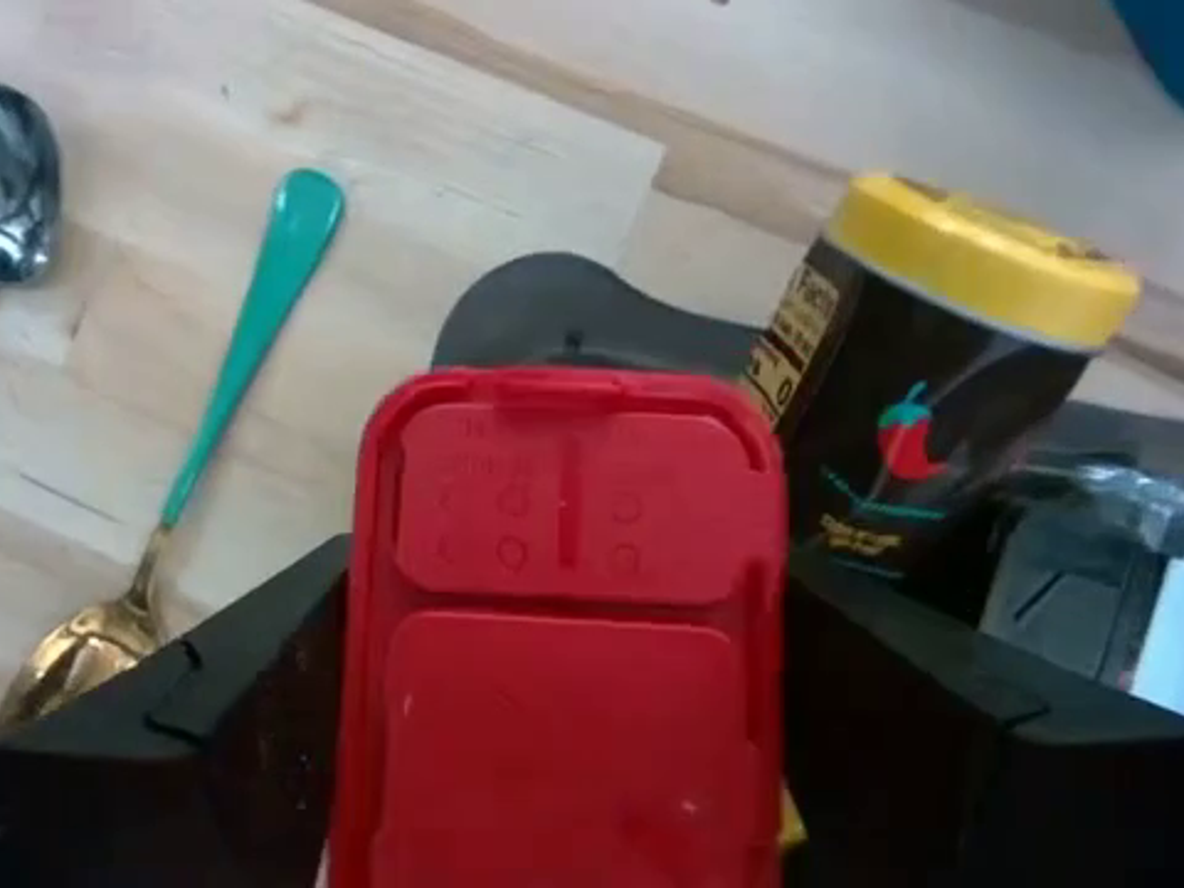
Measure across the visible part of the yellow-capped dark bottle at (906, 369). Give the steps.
Physical span ≈ 4.7 cm
Edges: (786, 293), (1025, 444)
Span in the image = √((1025 - 786)² + (444 - 293)²) = 283 px
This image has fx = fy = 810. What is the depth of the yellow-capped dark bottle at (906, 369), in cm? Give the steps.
Distance from the camera = focal length · physical span / span in the image = 810 · 4.7 / 283 = 13.5 cm
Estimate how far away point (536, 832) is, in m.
0.08
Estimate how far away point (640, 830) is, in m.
0.08
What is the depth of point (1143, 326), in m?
0.22
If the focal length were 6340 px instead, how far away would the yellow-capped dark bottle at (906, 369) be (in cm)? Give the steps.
Distance from the camera = focal length · physical span / span in the image = 6340 · 4.7 / 283 = 105.3 cm
